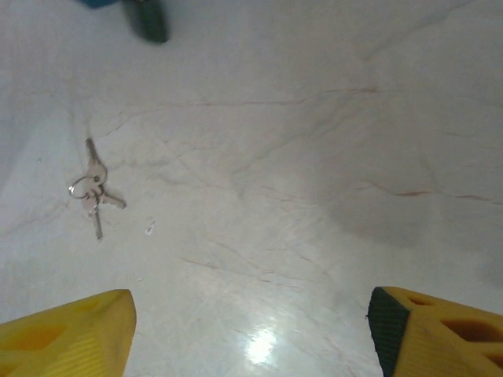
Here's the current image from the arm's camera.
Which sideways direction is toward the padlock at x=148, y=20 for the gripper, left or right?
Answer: Left
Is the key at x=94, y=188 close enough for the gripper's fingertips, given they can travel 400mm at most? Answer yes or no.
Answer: Yes
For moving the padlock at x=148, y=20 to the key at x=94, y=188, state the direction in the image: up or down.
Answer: Down
